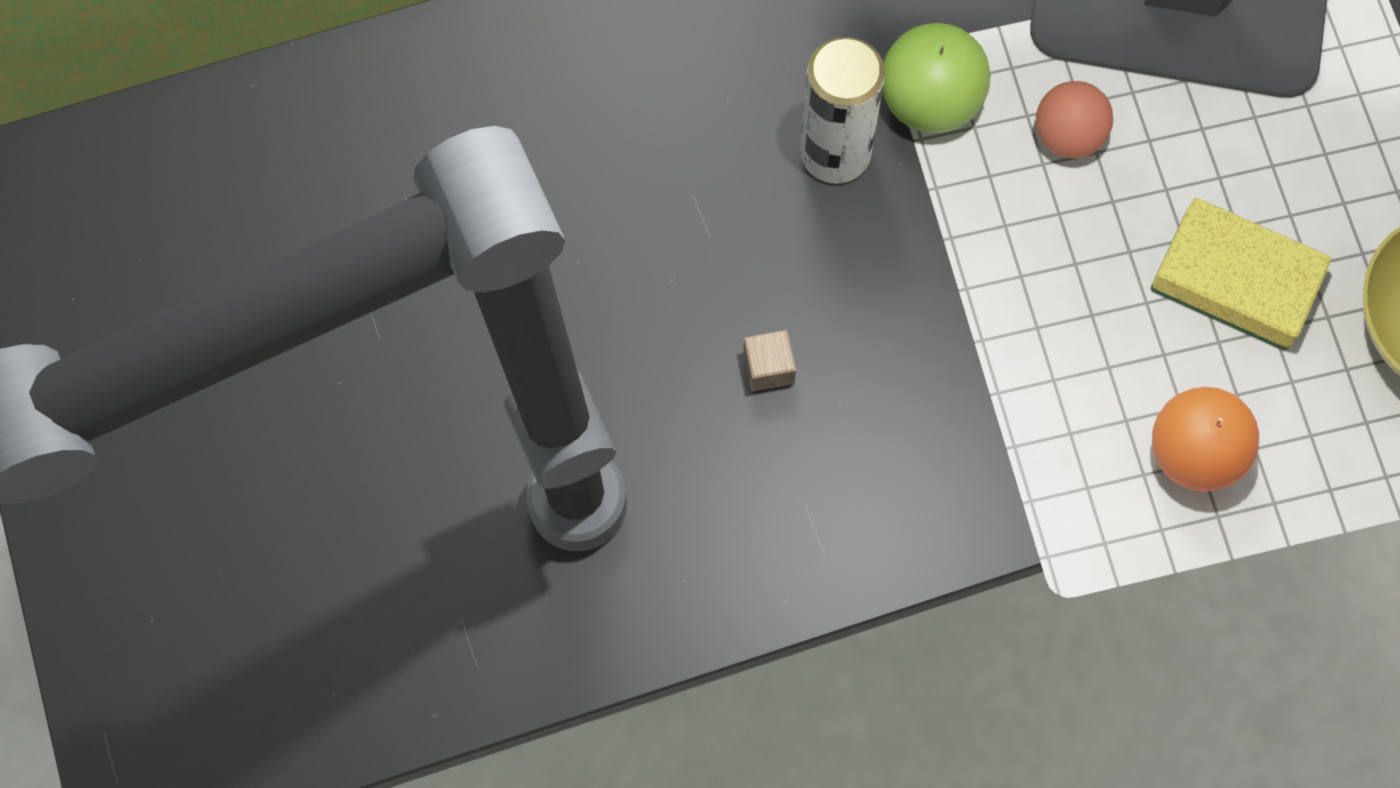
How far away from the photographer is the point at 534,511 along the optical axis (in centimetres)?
136.1

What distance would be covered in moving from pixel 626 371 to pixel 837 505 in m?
0.18

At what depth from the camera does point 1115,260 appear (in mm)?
1454

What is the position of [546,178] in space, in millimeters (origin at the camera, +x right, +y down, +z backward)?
(-115, -161, -1480)

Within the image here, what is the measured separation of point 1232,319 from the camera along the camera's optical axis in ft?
4.67

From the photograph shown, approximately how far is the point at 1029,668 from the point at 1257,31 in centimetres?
87.6

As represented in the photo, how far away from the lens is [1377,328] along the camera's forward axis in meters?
1.42

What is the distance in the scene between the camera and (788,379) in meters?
1.41

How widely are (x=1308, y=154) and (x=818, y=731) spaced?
916 millimetres

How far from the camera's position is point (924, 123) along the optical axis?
1447 mm

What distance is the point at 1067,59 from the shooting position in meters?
1.50

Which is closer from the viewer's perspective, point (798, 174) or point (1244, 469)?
point (1244, 469)

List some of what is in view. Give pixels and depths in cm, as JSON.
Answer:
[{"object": "ball", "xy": [1074, 119], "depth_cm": 143.2}, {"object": "sponge", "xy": [1241, 274], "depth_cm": 141.6}]

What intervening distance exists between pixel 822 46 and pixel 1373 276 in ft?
1.41

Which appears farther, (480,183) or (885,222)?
(885,222)

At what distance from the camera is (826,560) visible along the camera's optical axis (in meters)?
1.38

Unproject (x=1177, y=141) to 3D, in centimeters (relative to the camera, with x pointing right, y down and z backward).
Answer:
(35.9, -19.0, -148.5)

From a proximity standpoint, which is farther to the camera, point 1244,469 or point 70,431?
point 1244,469
